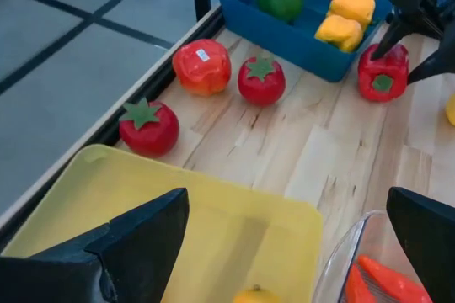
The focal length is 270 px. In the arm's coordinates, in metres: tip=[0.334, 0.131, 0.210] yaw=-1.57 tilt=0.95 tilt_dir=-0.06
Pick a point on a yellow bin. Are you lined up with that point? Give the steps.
Yellow bin: at (252, 245)
Where the gripper would land, going straight down: (254, 287)
Offset right in the image ~ -0.003 m
Offset up in the image ~ 0.043 m
Image right, in the arm's axes = (cos(yaw), sin(yaw)) = (cos(-1.57), sin(-1.57)) = (0.001, -1.000)
Image up, in the arm's axes = (-sin(yaw), cos(yaw)) = (1.000, 0.001)
Move = offset right * image right + offset up * image up = -0.003 * (0.001, -1.000) + 0.043 * (1.000, 0.001) = (0.043, 0.003) m
New position = tip + move = (0.334, 0.131) + (0.043, 0.003) = (0.377, 0.134) m
Distance to move = sqrt(0.043**2 + 0.003**2) = 0.043 m
Lined up (within 0.02 m)? 0.043 >= 0.02, so no
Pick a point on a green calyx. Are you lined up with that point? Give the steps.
Green calyx: at (139, 114)
Where the gripper would land, going straight down: (254, 287)
Offset right in the image ~ -0.138 m
Offset up in the image ~ 0.165 m
Image right, in the arm's axes = (cos(yaw), sin(yaw)) = (cos(-1.57), sin(-1.57)) = (0.001, -1.000)
Image up, in the arm's axes = (-sin(yaw), cos(yaw)) = (1.000, 0.001)
Move = offset right * image right + offset up * image up = -0.138 * (0.001, -1.000) + 0.165 * (1.000, 0.001) = (0.165, 0.138) m
New position = tip + move = (0.334, 0.131) + (0.165, 0.138) = (0.499, 0.269) m
Distance to move = sqrt(0.165**2 + 0.138**2) = 0.215 m
Lined up (within 0.02 m)? 0.215 >= 0.02, so no
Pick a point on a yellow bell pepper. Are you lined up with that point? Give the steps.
Yellow bell pepper: at (339, 32)
Where the gripper would land, going straight down: (254, 287)
Offset right in the image ~ 0.117 m
Offset up in the image ~ 0.341 m
Image right, in the arm's axes = (cos(yaw), sin(yaw)) = (cos(-1.57), sin(-1.57)) = (0.001, -1.000)
Image up, in the arm's axes = (-sin(yaw), cos(yaw)) = (1.000, 0.001)
Move = offset right * image right + offset up * image up = 0.117 * (0.001, -1.000) + 0.341 * (1.000, 0.001) = (0.341, -0.117) m
New position = tip + move = (0.334, 0.131) + (0.341, -0.117) = (0.675, 0.014) m
Distance to move = sqrt(0.341**2 + (-0.117)**2) = 0.361 m
Lined up (within 0.02 m)? 0.361 >= 0.02, so no
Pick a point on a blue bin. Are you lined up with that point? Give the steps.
Blue bin: at (287, 39)
Where the gripper would land, going straight down: (254, 287)
Offset right in the image ~ 0.040 m
Offset up in the image ~ 0.344 m
Image right, in the arm's axes = (cos(yaw), sin(yaw)) = (cos(-1.57), sin(-1.57)) = (0.001, -1.000)
Image up, in the arm's axes = (-sin(yaw), cos(yaw)) = (1.000, 0.001)
Move = offset right * image right + offset up * image up = 0.040 * (0.001, -1.000) + 0.344 * (1.000, 0.001) = (0.344, -0.040) m
New position = tip + move = (0.334, 0.131) + (0.344, -0.040) = (0.678, 0.091) m
Distance to move = sqrt(0.344**2 + (-0.040)**2) = 0.346 m
Lined up (within 0.02 m)? 0.346 >= 0.02, so no
